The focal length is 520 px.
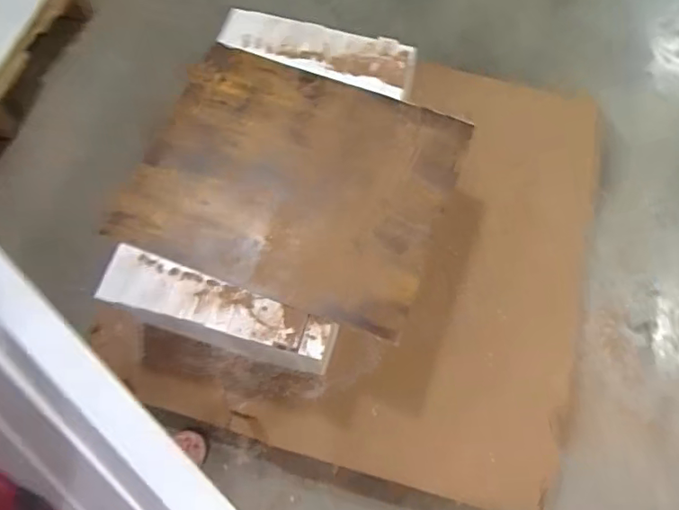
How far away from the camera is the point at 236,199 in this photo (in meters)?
1.118

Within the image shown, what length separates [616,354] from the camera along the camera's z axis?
132.1cm

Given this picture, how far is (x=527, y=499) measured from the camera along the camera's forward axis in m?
1.141

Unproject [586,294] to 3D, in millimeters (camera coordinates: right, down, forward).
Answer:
(651, 104, 1352)

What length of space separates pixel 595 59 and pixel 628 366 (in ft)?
3.464

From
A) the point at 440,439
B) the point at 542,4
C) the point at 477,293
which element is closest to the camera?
the point at 440,439

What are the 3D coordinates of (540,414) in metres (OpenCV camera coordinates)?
(0.470, 0.373, 1.202)

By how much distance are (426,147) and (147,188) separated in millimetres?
617

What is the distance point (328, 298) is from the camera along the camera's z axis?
1.017m

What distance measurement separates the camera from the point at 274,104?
47.50 inches

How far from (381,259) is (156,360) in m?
0.620

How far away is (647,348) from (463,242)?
59.4 centimetres

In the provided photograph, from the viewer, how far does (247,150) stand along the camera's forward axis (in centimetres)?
115.9

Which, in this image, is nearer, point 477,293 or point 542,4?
point 477,293

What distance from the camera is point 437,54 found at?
74.65 inches

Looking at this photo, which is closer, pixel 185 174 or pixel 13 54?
pixel 185 174

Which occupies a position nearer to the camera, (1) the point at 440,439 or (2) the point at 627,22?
(1) the point at 440,439

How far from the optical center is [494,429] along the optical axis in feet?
3.762

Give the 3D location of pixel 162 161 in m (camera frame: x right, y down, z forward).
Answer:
(-0.390, -0.206, 1.158)

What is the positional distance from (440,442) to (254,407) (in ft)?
1.385

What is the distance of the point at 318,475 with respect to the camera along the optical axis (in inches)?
48.94

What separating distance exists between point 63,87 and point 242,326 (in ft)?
4.441

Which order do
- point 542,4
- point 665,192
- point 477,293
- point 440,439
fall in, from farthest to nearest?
point 542,4, point 665,192, point 477,293, point 440,439
